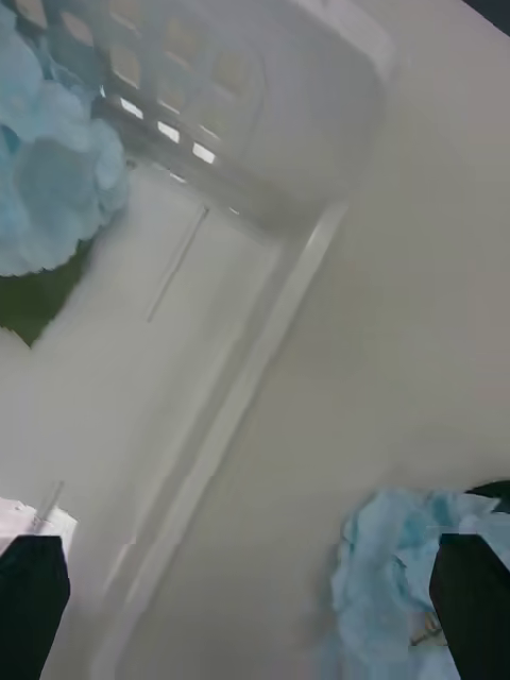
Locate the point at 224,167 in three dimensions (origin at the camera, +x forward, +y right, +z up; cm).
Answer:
(24.3, -1.6, 10.1)

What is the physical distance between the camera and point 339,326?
280 millimetres

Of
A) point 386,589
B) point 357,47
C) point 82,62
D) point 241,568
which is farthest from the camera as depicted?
point 241,568

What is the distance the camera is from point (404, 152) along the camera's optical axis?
28.5cm

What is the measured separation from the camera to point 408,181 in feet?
0.940

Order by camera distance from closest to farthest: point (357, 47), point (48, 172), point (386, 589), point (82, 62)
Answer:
point (357, 47)
point (48, 172)
point (82, 62)
point (386, 589)

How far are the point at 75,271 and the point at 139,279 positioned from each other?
34 mm

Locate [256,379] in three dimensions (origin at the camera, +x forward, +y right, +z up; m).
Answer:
(0.242, 0.002, -0.023)

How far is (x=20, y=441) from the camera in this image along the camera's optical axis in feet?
0.756

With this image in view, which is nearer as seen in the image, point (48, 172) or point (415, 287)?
point (48, 172)

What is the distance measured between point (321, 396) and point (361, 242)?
10.7 cm

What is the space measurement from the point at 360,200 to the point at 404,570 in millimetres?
232

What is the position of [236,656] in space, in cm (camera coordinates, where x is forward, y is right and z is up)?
(27.3, -1.1, -21.0)

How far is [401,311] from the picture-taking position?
0.950 feet

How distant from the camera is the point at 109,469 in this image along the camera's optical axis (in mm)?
243

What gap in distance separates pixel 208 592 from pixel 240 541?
0.125 feet

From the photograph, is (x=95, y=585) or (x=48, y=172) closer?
(x=48, y=172)

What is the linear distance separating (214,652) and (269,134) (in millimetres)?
316

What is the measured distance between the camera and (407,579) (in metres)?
0.235

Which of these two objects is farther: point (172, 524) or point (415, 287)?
point (415, 287)

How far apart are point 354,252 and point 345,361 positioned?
7.4 cm

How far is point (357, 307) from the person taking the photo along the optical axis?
0.925ft

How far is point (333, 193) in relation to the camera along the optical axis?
23.1 centimetres
